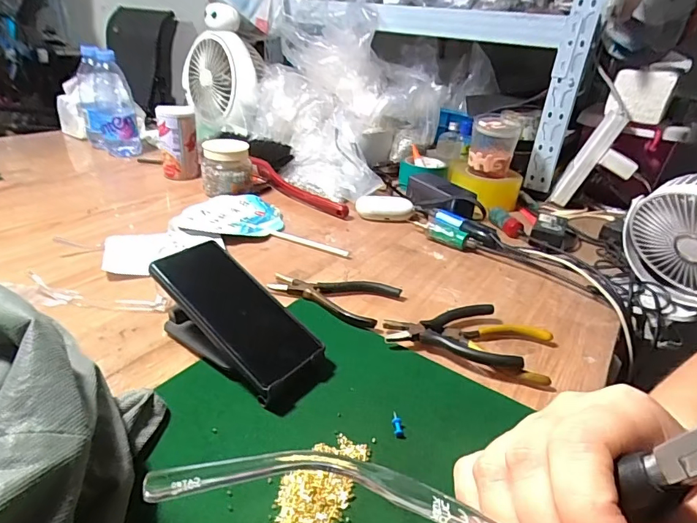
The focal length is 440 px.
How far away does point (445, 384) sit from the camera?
0.40 m

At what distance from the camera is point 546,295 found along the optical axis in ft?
1.78

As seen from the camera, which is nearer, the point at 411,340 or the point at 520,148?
the point at 411,340

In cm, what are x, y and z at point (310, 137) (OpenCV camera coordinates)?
(-7.2, -23.4, 83.3)

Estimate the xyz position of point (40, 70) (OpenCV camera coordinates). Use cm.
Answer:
(-144.4, -89.3, 206.4)

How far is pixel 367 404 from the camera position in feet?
1.21

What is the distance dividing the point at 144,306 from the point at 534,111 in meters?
0.78

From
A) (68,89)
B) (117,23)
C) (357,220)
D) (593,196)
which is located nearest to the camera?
(357,220)

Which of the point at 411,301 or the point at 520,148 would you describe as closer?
the point at 411,301

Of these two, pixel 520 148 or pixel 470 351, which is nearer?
pixel 470 351

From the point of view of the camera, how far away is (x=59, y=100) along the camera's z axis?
982 mm

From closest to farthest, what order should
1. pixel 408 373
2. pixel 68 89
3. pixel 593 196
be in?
pixel 408 373
pixel 593 196
pixel 68 89

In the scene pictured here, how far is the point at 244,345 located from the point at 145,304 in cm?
15.0

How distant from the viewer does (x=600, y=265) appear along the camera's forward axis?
58.7 cm

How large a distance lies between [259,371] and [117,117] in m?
0.73

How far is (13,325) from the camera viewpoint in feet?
0.80

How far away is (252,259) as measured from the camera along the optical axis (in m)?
0.57

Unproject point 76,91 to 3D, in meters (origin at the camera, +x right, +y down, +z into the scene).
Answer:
(-0.587, -0.367, 0.951)

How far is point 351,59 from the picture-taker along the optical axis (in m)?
0.89

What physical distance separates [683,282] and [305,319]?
462 millimetres

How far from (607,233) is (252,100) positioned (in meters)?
0.73

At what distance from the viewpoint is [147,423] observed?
12.68 inches

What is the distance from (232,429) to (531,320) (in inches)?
13.38
